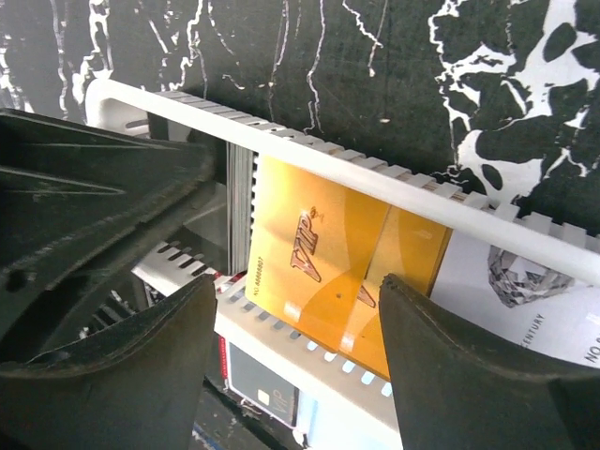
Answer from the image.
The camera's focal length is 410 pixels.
The surface at (447, 152) has a depth from the camera of 14.3 centimeters.
The surface at (103, 371) has a depth from the camera of 6.4 centimeters.
The surface at (344, 237) has a depth from the camera of 15.4 centimeters.
The surface at (50, 262) has a depth from the camera of 13.6 centimeters.
The surface at (490, 194) has a depth from the camera of 14.0 centimeters.
